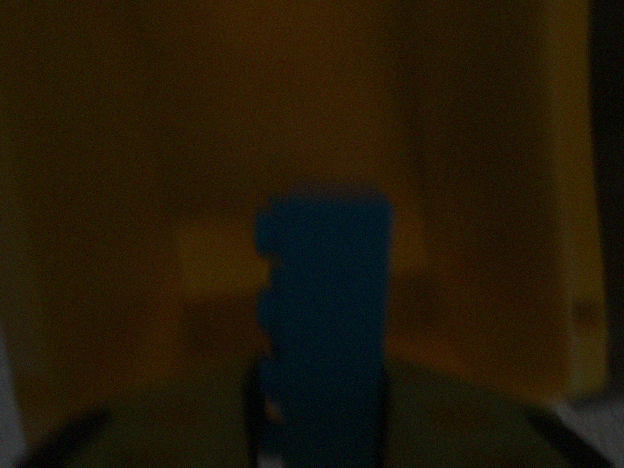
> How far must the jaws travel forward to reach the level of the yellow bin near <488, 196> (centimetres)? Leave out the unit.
2.6
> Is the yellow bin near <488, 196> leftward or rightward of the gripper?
right
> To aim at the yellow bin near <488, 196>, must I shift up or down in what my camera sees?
up
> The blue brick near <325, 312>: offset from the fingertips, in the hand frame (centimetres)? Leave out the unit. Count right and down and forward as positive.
(+0.2, -2.9, -1.3)
